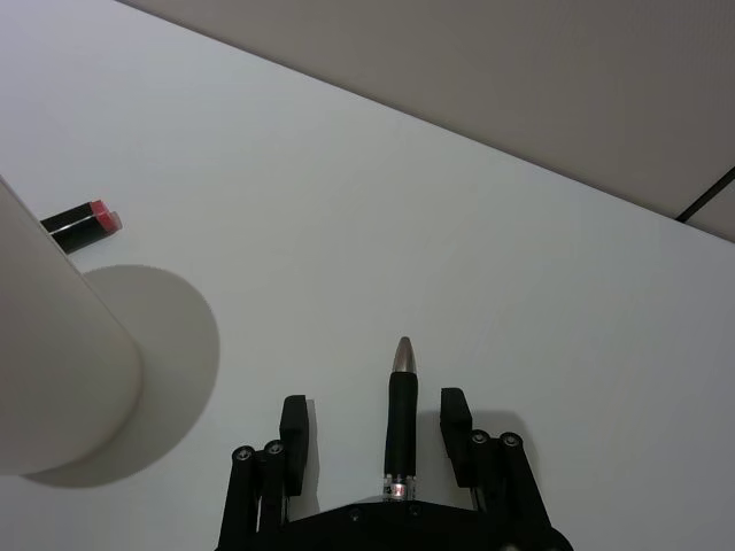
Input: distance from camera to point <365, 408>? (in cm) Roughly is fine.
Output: 20 centimeters
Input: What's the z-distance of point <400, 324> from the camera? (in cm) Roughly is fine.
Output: 21 centimeters
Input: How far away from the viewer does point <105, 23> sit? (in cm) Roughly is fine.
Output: 29 centimeters
